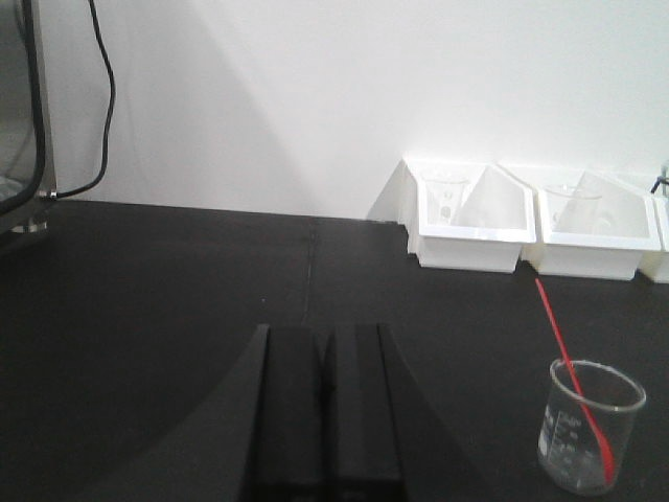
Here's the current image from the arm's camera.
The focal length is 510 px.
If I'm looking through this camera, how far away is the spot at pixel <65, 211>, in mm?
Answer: 852
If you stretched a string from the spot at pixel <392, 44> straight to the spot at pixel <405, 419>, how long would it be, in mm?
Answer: 820
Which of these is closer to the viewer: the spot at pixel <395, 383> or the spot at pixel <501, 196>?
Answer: spot at pixel <395, 383>
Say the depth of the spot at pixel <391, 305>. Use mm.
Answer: 602
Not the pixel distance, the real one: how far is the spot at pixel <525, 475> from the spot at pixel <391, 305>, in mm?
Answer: 257
